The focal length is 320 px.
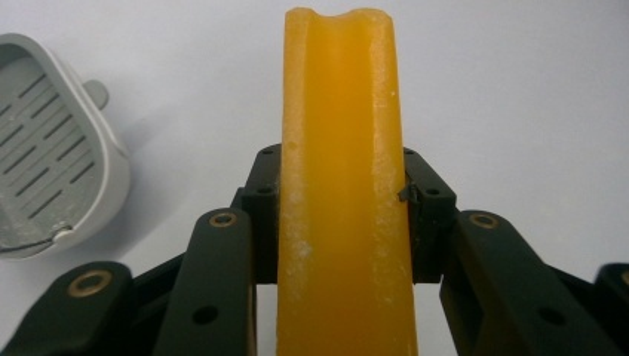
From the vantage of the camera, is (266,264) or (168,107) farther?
(168,107)

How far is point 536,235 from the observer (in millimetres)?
218

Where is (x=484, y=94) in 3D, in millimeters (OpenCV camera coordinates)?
(128, -64, 242)

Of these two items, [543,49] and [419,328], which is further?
[543,49]

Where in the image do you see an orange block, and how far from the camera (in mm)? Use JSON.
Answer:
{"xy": [341, 186], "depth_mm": 81}

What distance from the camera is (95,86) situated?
0.184m

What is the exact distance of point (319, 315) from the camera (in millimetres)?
73

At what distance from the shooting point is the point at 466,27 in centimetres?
25.6

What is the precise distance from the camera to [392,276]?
0.249ft

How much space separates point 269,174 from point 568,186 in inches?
9.31

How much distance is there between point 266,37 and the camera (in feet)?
0.807

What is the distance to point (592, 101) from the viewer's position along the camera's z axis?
0.245 m

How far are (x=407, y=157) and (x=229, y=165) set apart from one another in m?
0.149

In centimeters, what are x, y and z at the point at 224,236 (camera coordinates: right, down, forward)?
(-2.0, 1.3, 7.1)

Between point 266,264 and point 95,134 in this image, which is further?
point 95,134

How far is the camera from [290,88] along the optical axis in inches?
3.47

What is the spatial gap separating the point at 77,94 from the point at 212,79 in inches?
3.43

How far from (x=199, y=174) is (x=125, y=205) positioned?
5.2cm
